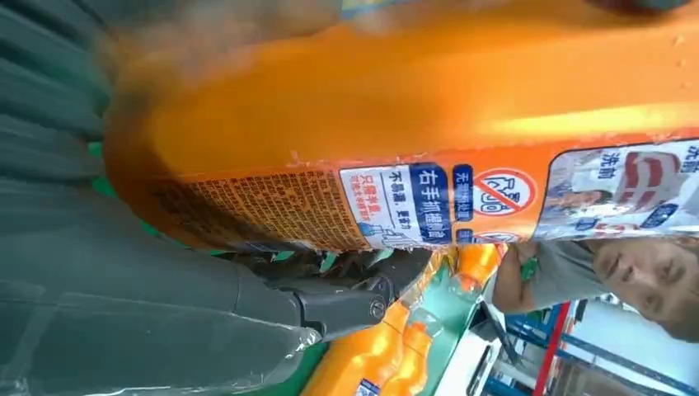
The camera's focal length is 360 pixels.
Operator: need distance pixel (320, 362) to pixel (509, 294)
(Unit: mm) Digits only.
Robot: 774
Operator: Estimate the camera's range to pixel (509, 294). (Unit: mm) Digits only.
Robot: 981
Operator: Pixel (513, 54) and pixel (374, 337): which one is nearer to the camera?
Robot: pixel (513, 54)
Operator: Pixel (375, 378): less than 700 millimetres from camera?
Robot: yep
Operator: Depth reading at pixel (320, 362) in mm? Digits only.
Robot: 376
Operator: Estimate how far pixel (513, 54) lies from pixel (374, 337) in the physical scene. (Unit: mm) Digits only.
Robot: 354
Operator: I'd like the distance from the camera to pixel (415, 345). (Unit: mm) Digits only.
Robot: 471
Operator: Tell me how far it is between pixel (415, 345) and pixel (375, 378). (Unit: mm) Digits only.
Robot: 110
